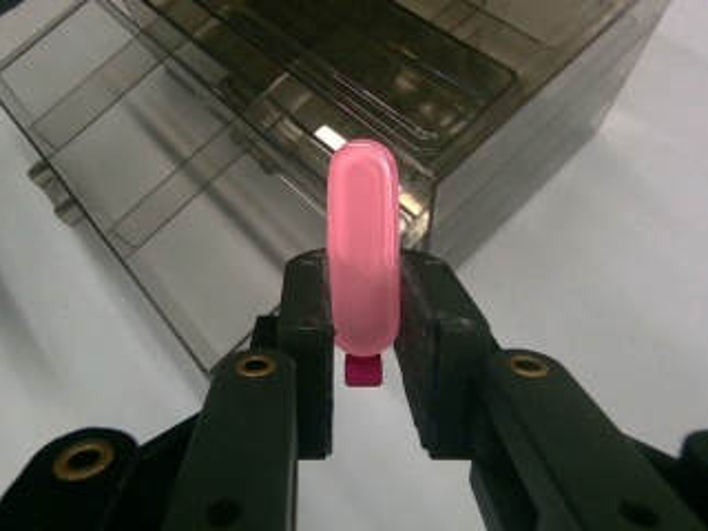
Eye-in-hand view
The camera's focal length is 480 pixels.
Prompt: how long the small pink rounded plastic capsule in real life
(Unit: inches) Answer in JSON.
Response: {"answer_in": 1.8}

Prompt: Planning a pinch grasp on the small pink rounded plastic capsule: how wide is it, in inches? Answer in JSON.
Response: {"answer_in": 0.5}

